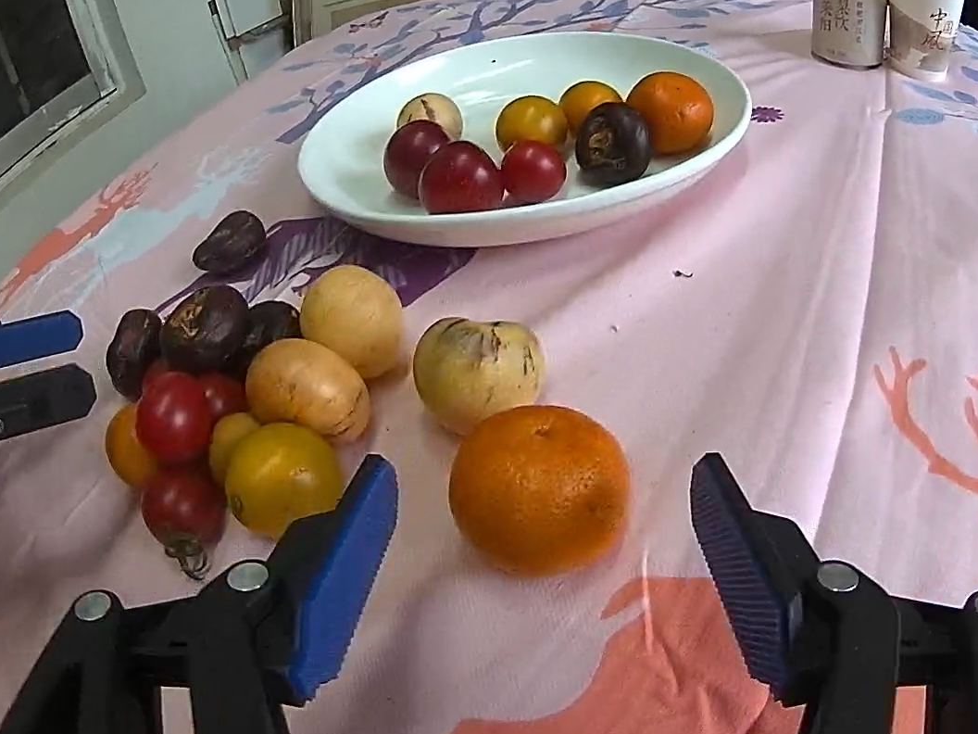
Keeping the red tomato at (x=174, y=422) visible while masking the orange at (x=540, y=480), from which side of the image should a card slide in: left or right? right
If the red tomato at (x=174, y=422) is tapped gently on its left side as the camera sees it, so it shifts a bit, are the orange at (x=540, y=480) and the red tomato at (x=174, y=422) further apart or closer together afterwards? closer together
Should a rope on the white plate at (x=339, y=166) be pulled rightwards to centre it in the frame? yes
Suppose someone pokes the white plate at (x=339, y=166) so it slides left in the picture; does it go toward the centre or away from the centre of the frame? away from the centre
